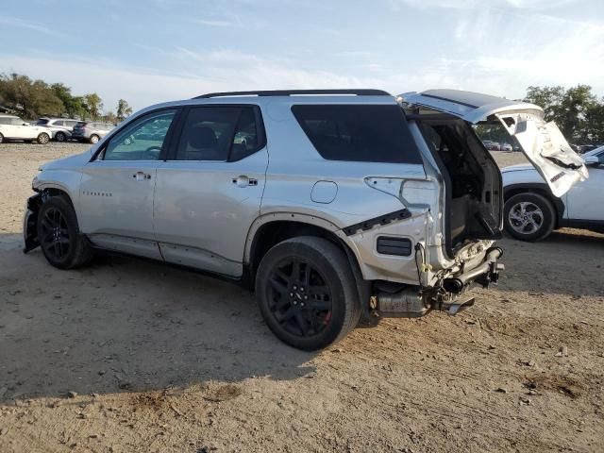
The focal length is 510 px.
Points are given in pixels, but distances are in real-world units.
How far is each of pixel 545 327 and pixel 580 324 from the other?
0.39 m

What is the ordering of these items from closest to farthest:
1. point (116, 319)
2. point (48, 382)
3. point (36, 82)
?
point (48, 382) → point (116, 319) → point (36, 82)

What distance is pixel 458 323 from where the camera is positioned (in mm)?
4520

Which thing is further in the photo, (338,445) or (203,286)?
(203,286)

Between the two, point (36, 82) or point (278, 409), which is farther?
point (36, 82)

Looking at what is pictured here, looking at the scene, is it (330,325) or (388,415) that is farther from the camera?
(330,325)

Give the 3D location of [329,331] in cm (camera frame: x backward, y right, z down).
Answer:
(-363, 20, 75)

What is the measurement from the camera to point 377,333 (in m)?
4.21

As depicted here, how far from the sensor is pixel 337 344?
3.96m

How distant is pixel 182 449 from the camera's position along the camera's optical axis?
8.82 feet

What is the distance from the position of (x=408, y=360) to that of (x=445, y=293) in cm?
60

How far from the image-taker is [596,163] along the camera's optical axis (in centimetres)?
751

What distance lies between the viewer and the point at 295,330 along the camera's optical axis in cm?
383

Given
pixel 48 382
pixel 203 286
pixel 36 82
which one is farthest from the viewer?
pixel 36 82

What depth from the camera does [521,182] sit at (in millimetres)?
7898

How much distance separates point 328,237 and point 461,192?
4.62ft

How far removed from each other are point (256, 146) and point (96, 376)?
201 cm

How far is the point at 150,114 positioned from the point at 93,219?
1.19 meters

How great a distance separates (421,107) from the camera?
3502 millimetres

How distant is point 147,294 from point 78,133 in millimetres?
30226

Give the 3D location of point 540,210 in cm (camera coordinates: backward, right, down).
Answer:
(-782, 365, -24)

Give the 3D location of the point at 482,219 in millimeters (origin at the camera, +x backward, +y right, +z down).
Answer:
(-4281, 1517, -59)

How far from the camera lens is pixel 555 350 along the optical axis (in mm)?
4035
